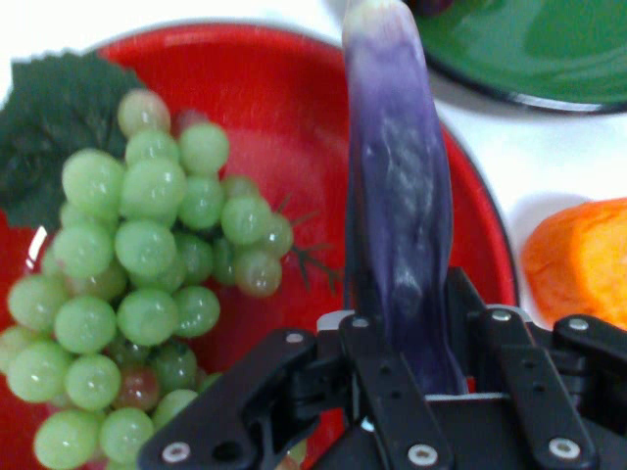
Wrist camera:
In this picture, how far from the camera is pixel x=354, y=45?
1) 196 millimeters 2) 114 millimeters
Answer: 1)
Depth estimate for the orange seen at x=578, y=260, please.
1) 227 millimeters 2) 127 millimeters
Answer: 1)
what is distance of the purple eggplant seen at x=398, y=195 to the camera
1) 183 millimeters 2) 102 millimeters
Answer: 1)
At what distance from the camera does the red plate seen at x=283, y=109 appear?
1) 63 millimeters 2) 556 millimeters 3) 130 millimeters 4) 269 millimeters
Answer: 4)
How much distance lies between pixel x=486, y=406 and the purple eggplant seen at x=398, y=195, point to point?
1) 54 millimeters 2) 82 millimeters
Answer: 2)
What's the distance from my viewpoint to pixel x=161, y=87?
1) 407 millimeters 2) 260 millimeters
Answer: 2)
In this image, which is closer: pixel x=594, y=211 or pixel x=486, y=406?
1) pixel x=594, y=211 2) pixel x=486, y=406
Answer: 2)
